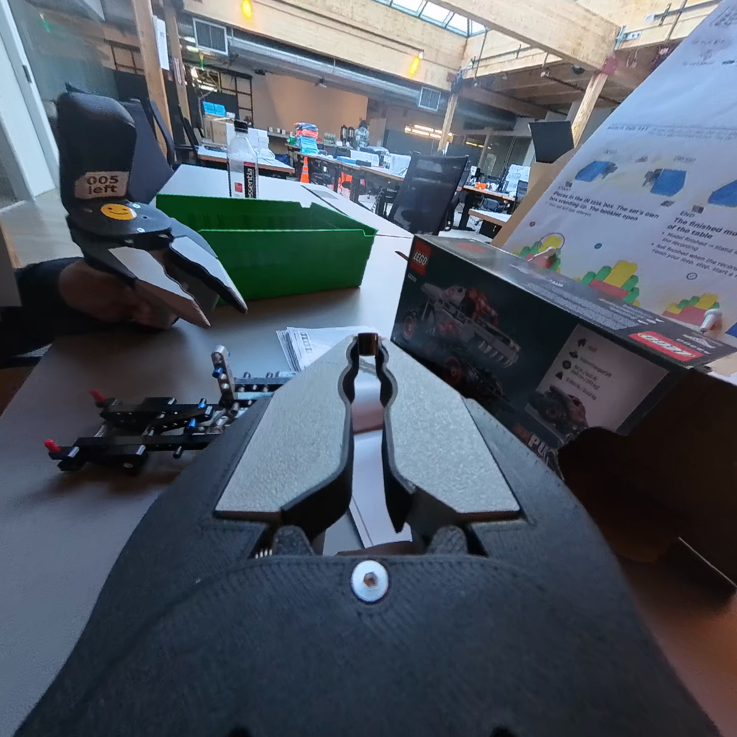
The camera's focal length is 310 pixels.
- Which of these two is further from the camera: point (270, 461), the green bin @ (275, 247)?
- The green bin @ (275, 247).
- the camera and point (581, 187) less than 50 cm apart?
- Yes.
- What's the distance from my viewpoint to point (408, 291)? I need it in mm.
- 363 mm.
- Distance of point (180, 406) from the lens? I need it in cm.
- 23.8 cm.
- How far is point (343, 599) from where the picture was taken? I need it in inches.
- 1.9 in.
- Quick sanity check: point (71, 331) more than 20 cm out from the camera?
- Yes.
